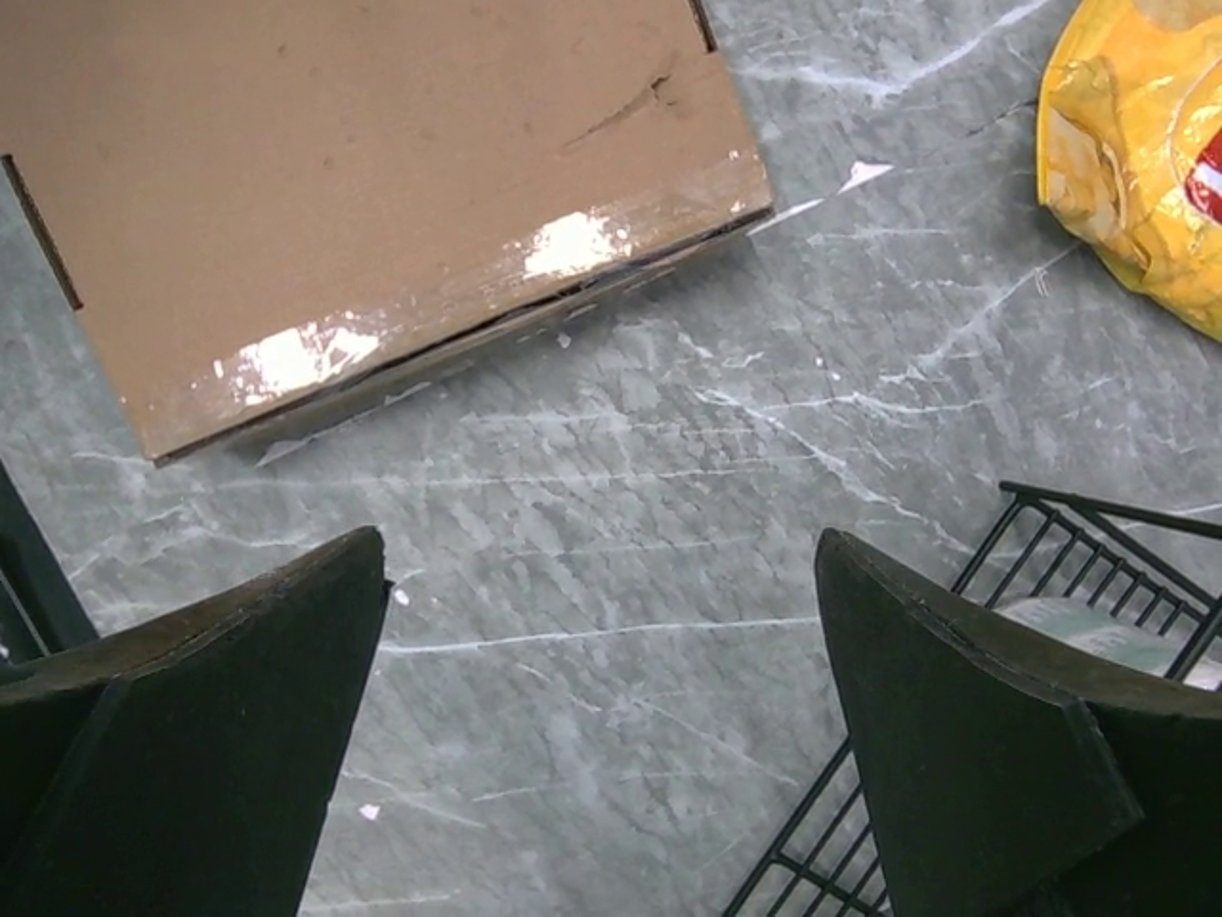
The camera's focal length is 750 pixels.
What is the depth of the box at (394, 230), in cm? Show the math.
Real span ≈ 25.9 cm
Opposite edges: (37, 230), (736, 230)
Span in pixels = 736 - 37 = 699 px
Distance = focal length × real span / span in pixels = 750 × 25.9 / 699 = 27.8 cm
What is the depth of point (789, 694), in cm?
36.9
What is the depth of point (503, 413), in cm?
35.0
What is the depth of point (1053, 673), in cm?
7.8
